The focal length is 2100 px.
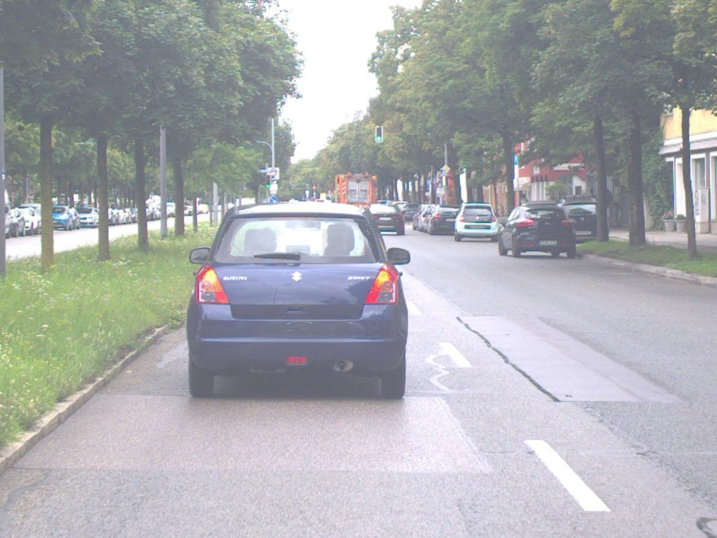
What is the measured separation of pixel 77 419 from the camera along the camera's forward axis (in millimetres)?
13963

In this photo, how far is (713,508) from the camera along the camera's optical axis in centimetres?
1056

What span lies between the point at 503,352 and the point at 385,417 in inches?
238

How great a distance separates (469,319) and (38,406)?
13886 mm

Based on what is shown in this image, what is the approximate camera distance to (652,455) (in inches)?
502

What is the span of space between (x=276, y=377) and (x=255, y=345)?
30.3 inches

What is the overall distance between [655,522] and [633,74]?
3698cm

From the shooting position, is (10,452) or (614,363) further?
(614,363)

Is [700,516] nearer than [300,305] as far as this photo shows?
Yes

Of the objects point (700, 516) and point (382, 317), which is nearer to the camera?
point (700, 516)

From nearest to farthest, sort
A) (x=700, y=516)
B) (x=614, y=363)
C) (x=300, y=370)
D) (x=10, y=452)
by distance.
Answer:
(x=700, y=516) < (x=10, y=452) < (x=300, y=370) < (x=614, y=363)

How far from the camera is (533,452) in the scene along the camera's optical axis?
12.7m

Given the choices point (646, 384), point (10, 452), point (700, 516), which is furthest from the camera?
point (646, 384)

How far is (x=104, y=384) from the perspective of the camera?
16.0 meters

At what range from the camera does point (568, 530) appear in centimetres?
982

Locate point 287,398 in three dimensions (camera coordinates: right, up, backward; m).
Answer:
(-0.51, -0.93, -15.27)

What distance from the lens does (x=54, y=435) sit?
42.0 ft

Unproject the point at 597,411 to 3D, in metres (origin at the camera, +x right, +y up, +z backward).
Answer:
(1.75, -1.04, -15.46)

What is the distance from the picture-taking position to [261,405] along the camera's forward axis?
609 inches

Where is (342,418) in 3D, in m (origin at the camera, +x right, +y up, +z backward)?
(-0.11, -1.03, -14.70)

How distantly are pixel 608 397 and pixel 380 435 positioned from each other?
11.1 feet

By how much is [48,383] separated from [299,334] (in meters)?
1.97

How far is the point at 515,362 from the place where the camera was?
65.2 feet
